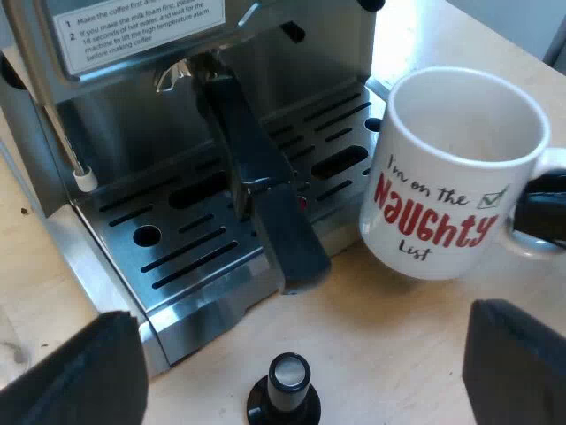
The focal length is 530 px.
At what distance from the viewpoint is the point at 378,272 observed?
0.440 meters

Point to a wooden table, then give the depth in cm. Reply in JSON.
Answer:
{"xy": [416, 336], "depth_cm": 40.7}

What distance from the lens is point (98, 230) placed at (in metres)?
0.376

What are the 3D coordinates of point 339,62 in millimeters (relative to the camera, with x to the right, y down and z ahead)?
(43, -144, 475)

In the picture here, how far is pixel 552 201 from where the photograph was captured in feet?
0.960

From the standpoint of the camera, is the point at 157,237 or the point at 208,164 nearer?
the point at 157,237

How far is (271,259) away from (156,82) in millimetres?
165

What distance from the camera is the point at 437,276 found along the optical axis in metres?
0.355

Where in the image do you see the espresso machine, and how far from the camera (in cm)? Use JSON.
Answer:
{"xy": [115, 133], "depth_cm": 36.1}

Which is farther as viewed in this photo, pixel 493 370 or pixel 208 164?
pixel 208 164

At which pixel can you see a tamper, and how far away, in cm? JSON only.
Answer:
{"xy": [285, 390], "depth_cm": 30.5}

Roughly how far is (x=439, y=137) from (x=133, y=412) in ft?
0.938

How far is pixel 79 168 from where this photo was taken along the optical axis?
1.156ft

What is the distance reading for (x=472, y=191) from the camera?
28.3 centimetres

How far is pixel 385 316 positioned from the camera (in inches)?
16.35

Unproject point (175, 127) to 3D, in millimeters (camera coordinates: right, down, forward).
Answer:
(-84, -72, 395)

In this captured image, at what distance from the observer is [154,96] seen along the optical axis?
36.2 centimetres

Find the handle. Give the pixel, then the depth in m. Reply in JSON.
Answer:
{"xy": [541, 212], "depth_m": 0.297}

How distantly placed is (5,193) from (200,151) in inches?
6.96

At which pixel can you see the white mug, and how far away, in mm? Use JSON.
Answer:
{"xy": [451, 177], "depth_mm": 280}

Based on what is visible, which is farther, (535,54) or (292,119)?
(535,54)

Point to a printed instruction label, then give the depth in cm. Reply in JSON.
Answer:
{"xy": [141, 31], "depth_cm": 20.7}

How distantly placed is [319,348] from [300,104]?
21.5 cm
